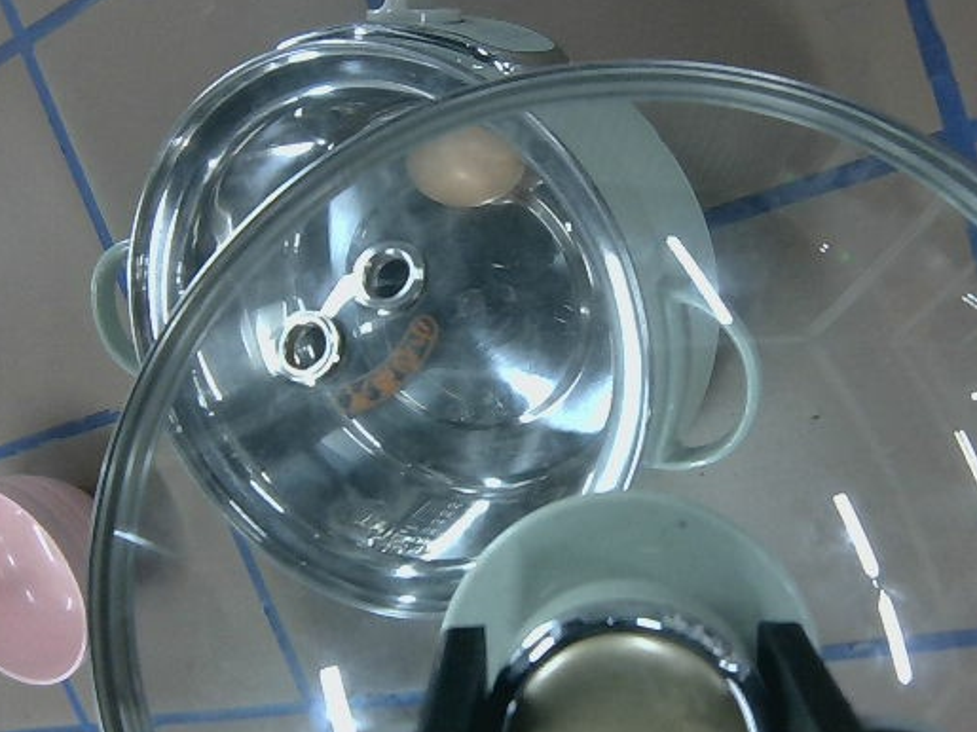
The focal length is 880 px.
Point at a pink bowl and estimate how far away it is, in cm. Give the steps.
Pixel: (18, 630)
Endpoints: (18, 476), (18, 679)
Apparent size = 679 - 476 = 203 px
Real size ≈ 14.6 cm
Depth = focal length * real size / apparent size = 880 * 14.6 / 203 = 63.3 cm
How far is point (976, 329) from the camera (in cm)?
39.4
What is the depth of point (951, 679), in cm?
44.2
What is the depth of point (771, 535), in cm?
45.6
